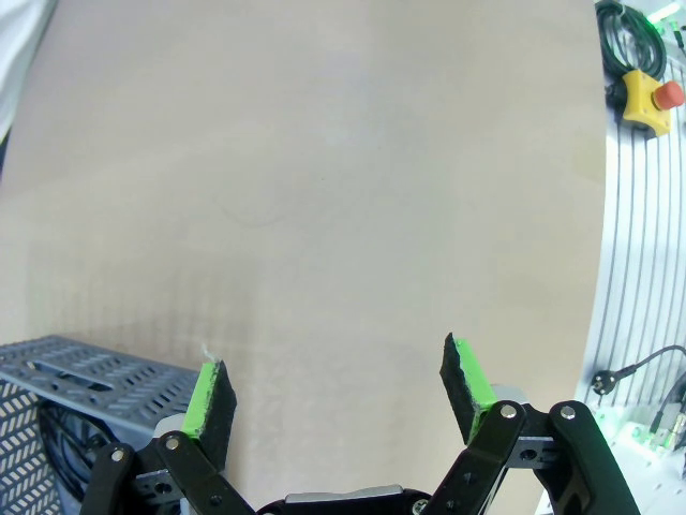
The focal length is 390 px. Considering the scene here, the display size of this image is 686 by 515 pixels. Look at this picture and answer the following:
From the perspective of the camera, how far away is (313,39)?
0.29 m

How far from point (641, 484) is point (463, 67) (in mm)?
540

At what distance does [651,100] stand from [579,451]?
21.72 inches

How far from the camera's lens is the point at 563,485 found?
0.258 feet

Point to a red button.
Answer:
(671,96)

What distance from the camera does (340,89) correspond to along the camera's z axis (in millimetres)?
291

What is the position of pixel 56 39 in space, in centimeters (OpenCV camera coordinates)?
(-30.8, -23.9, 28.2)

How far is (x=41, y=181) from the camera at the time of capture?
0.29 meters

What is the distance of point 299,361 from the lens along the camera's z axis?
0.978 feet

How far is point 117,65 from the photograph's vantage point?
0.29 m

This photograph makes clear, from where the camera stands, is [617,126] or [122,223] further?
[617,126]

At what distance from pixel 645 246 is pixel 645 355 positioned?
0.17 metres

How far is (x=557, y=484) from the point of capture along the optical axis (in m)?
0.08

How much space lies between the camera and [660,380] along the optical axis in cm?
44.8

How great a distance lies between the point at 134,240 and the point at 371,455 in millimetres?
269

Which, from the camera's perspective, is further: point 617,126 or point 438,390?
point 617,126

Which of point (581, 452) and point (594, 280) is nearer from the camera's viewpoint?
point (581, 452)

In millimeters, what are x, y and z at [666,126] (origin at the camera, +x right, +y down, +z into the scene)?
(455, -193, 387)
